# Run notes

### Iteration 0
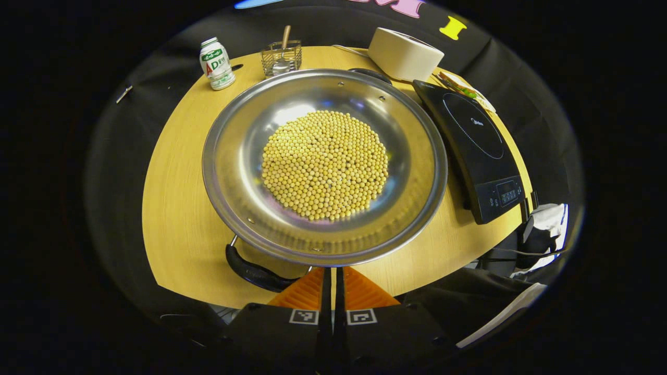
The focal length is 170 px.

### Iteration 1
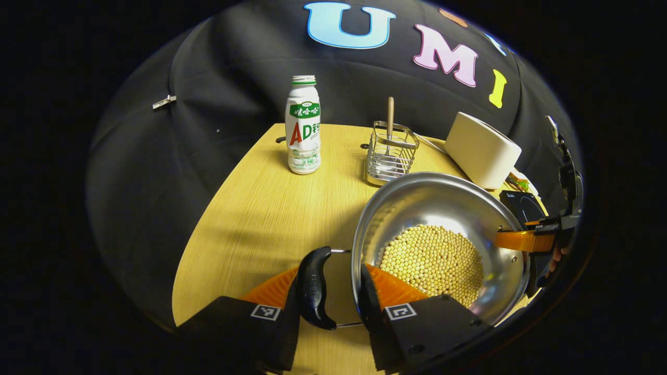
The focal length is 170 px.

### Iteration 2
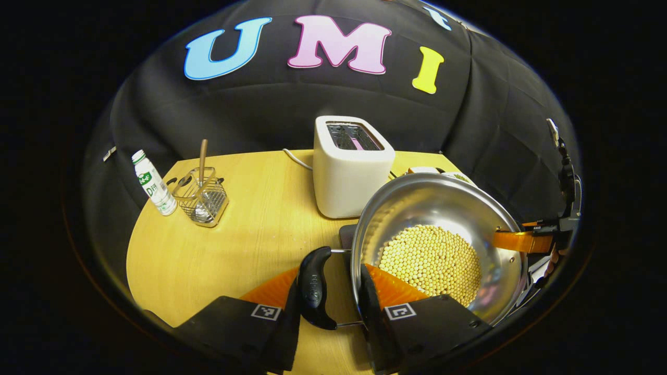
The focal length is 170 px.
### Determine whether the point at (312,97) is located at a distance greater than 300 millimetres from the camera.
Yes

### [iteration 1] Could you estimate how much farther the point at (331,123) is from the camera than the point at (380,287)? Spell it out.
Five hundred six millimetres

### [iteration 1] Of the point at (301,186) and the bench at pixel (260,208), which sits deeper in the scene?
The point at (301,186)

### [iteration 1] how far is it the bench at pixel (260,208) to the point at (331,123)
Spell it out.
Five hundred four millimetres

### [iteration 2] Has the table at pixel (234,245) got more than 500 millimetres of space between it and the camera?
No

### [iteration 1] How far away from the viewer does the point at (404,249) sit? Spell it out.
One hundred ninety millimetres

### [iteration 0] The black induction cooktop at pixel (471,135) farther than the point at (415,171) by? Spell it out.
Thirty-nine millimetres

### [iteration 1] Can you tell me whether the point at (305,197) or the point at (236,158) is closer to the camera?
The point at (305,197)

